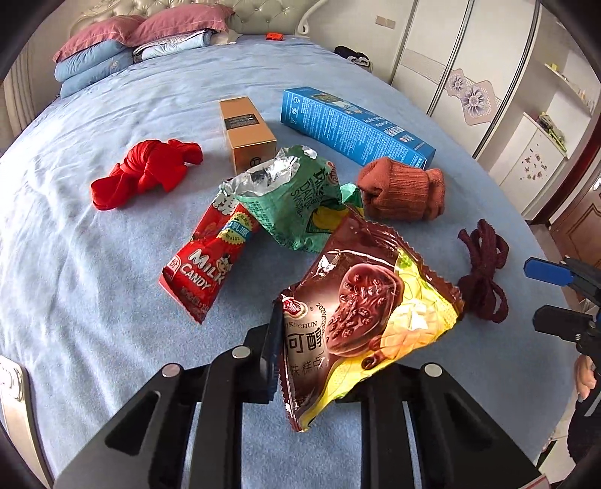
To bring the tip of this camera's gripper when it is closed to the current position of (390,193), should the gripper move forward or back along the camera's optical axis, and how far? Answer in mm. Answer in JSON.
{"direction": "forward", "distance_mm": 21}

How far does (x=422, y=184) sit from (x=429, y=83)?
190.4cm

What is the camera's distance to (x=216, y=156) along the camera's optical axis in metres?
0.205

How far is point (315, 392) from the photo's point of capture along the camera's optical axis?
7.3cm

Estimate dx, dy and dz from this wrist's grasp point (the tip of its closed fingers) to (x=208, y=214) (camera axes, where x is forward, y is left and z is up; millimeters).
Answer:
(4, 58, 58)

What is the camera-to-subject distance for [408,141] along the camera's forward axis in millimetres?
181

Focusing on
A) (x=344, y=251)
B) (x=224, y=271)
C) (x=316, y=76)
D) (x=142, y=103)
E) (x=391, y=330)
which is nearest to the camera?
(x=391, y=330)

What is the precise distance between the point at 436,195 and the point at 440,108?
1.778 metres

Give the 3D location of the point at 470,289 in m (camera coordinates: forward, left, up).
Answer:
(0.134, -0.124, -0.027)

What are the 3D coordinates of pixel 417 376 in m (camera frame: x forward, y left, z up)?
(0.065, -0.041, -0.044)

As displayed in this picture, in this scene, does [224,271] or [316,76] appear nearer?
[224,271]

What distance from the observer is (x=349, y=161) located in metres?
0.222

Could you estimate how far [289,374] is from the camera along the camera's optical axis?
0.079 m

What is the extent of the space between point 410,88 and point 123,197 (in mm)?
2173

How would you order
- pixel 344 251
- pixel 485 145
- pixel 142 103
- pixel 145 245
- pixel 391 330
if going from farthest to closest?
pixel 485 145
pixel 142 103
pixel 145 245
pixel 344 251
pixel 391 330

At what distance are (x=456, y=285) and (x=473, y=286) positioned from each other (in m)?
0.017

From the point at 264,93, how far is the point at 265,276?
1.117ft

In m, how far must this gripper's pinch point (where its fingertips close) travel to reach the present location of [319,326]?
0.052

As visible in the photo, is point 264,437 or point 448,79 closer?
point 264,437

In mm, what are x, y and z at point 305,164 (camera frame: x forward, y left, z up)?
(94, -2, 37)

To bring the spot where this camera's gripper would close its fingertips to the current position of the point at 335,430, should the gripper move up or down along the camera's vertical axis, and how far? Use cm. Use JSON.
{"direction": "down", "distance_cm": 5.9}

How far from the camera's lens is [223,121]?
0.184 meters

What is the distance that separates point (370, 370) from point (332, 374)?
0.014 m

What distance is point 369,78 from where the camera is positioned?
53.3cm

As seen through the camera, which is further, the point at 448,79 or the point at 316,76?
the point at 448,79

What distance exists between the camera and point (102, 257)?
0.423 feet

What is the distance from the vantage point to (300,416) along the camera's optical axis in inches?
2.84
